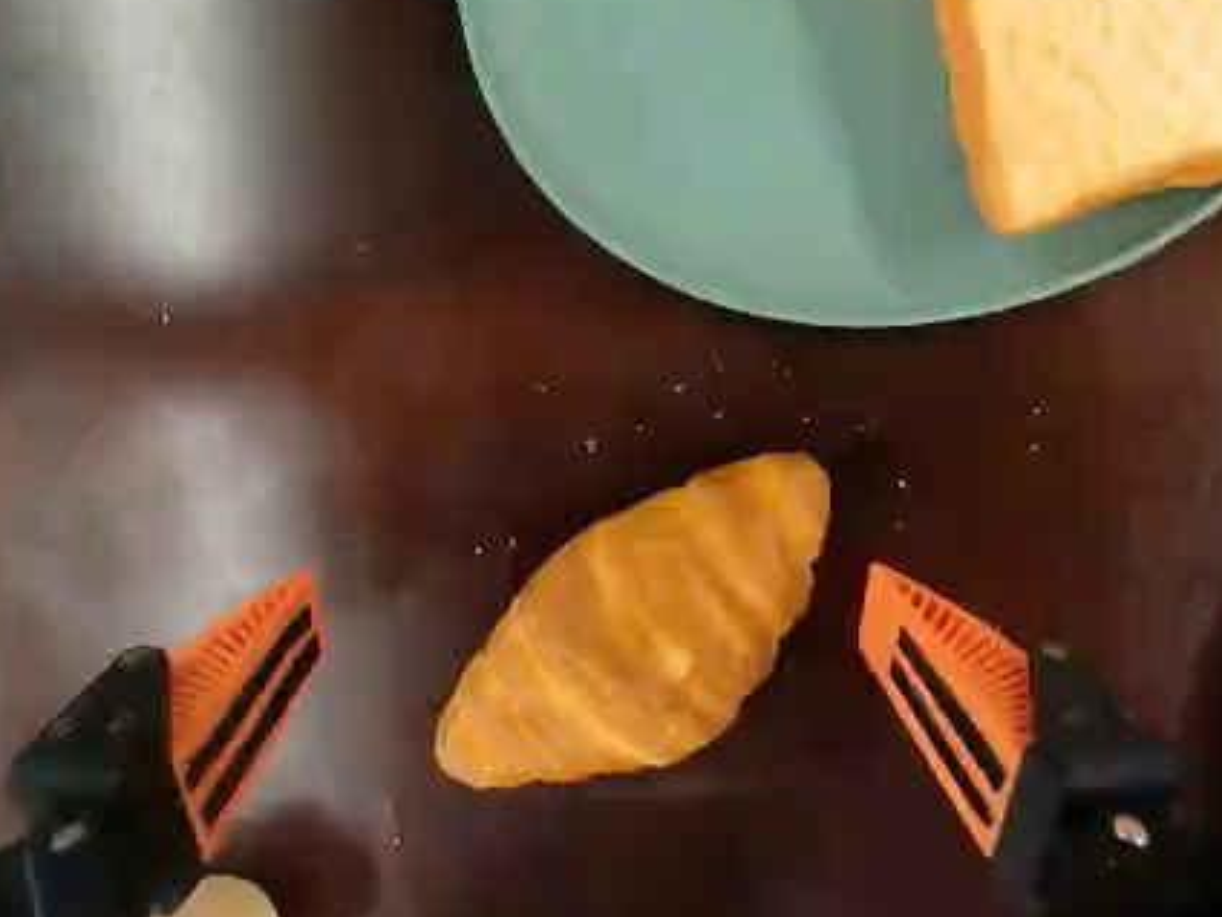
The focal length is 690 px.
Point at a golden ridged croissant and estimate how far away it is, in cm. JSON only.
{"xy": [626, 656], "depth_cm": 17.9}
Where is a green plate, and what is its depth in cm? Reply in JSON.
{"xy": [710, 64], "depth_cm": 21.3}
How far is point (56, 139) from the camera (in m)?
0.285
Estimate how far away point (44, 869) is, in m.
0.099
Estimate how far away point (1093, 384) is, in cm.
19.4
